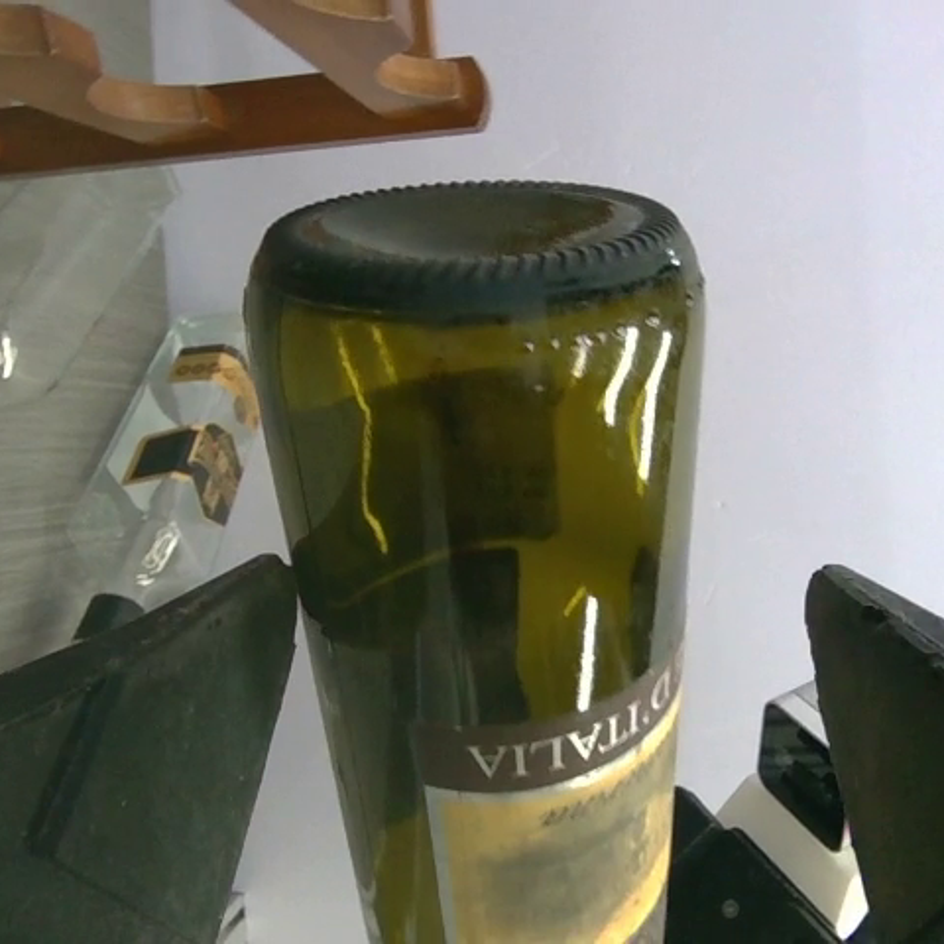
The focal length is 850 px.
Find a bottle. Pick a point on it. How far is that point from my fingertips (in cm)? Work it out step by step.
Where the fingertips would meet: at (547, 579), depth ≈ 14.9 cm
Bottle: at (154, 506), depth ≈ 48.3 cm
Forward = object depth - fingertip depth = 48.3 - 14.9 = 33.4 cm
Right of the fingertips ≈ -23.0 cm
Down from the fingertips ≈ -0.1 cm
Distance = √(forward² + right² + down²) = √(33.4² + (-23.0)² + (-0.1)²) = 40.6 cm
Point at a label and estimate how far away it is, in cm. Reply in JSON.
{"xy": [547, 795], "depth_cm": 13.7}
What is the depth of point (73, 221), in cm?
44.2
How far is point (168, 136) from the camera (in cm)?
36.6
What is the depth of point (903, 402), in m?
0.597
